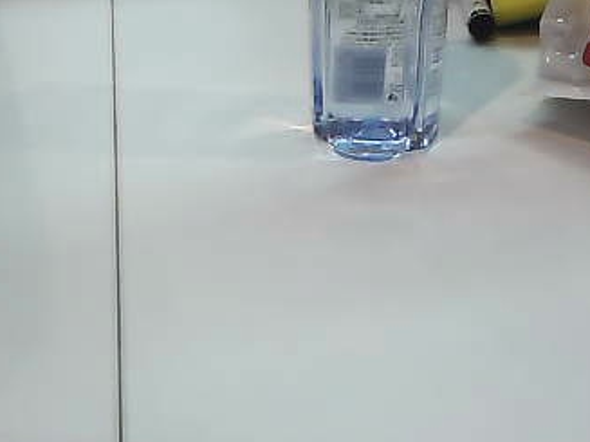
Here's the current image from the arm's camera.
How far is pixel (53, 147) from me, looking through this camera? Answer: 40.2 cm
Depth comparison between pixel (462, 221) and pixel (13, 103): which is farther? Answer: pixel (13, 103)
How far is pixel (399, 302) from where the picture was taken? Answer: 30.7 cm
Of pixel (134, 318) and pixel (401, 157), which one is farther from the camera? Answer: pixel (401, 157)
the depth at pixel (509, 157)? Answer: 38.2 cm
